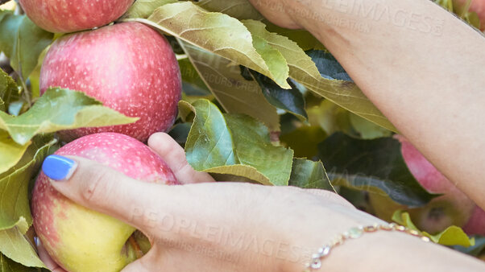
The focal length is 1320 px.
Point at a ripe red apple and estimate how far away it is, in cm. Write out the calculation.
Location: (86, 225)
Endpoints: (64, 267), (130, 135)
Apparent size = sqrt((130 - 64)^2 + (267 - 135)^2) = 148 px
True size ≈ 7.7 cm
Distance from the camera = focal length * true size / apparent size = 1320 * 7.7 / 148 = 68.7 cm
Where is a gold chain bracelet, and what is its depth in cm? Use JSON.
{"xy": [337, 245], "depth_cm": 62.3}
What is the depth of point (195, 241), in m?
0.65
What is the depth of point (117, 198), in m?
0.65
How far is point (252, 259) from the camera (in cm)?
64.4
